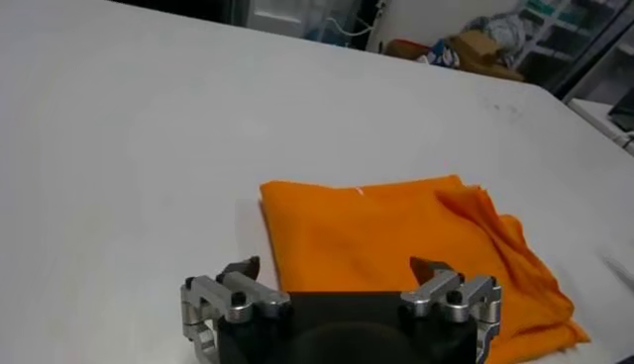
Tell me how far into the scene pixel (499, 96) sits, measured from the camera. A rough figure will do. 29 inches
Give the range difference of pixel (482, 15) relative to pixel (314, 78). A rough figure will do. 74 inches
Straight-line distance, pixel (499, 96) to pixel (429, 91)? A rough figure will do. 9 inches
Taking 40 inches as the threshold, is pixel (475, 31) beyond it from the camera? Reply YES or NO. YES
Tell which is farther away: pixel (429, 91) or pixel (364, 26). pixel (364, 26)
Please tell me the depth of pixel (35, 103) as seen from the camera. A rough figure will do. 12 inches
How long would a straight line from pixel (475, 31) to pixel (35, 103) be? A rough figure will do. 105 inches
